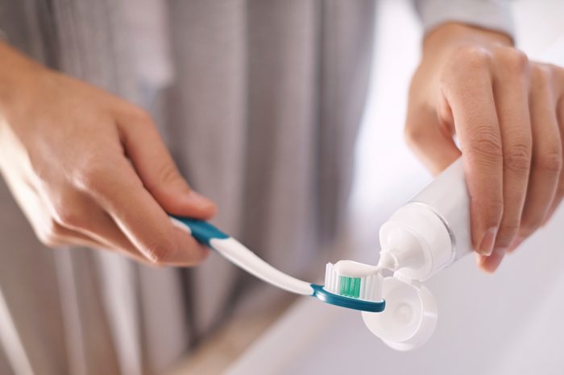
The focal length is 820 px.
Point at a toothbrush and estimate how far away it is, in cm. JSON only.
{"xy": [337, 275], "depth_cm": 34.9}
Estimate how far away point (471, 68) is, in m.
0.378
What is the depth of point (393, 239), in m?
0.345
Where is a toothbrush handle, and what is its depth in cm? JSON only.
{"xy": [242, 256], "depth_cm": 38.3}
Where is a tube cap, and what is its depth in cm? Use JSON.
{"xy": [404, 315], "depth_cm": 36.3}
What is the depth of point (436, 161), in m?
0.418
